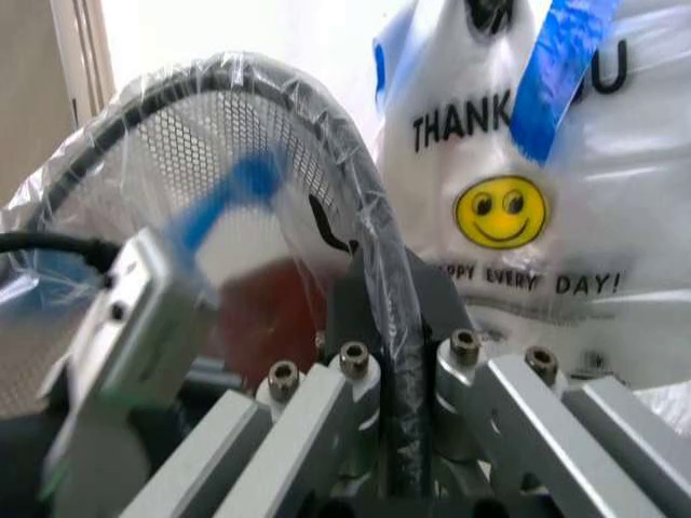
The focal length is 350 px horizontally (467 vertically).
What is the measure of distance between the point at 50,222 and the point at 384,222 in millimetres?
160

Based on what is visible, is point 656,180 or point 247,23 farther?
point 247,23

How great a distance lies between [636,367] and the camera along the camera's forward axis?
0.312 meters

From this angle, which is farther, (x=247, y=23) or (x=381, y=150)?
(x=247, y=23)

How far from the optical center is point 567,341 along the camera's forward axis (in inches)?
13.47

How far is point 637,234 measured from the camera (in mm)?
300

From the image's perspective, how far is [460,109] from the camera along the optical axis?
0.410 metres

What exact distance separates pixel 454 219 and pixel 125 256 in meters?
0.364

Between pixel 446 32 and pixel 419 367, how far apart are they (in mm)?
373

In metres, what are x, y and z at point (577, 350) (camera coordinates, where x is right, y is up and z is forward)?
(0.228, -0.064, 0.338)

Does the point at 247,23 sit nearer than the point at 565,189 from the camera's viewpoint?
No

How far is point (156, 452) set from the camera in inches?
5.47

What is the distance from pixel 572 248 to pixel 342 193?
0.999 feet

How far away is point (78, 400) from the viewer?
11.9cm

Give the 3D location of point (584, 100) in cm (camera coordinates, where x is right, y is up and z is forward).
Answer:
(21.3, 10.6, 30.6)

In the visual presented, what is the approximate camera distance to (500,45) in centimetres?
37.4

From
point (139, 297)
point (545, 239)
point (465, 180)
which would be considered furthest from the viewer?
point (465, 180)

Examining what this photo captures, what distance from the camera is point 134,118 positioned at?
0.152 meters

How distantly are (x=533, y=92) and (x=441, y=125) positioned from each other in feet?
0.362

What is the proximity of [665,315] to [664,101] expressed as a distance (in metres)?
0.133

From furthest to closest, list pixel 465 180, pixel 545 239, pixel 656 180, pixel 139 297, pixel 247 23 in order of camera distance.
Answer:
pixel 247 23
pixel 465 180
pixel 545 239
pixel 656 180
pixel 139 297

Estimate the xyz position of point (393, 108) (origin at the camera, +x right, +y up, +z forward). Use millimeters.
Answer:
(54, 122, 374)

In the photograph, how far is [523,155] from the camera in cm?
35.6
